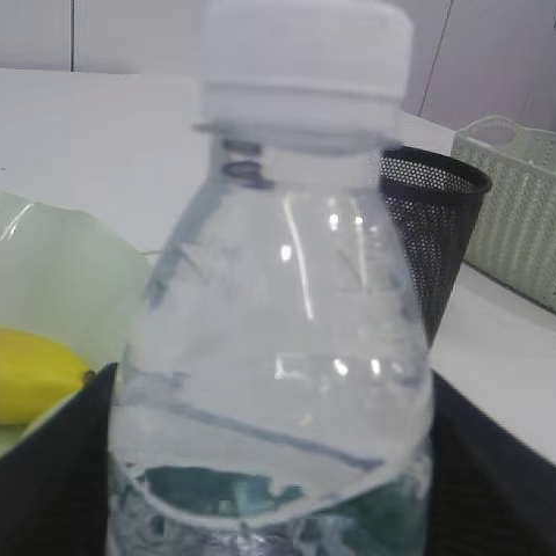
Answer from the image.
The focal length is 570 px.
Prompt: Turn this picture through a full turn: is the basket at (550, 234) then on the right or left of it?
Response: Right.

Prompt: Using clock directions with 12 straight ahead, is the basket at (550, 234) nearer 3 o'clock or 9 o'clock for someone in front of the camera facing it?
Response: 9 o'clock.

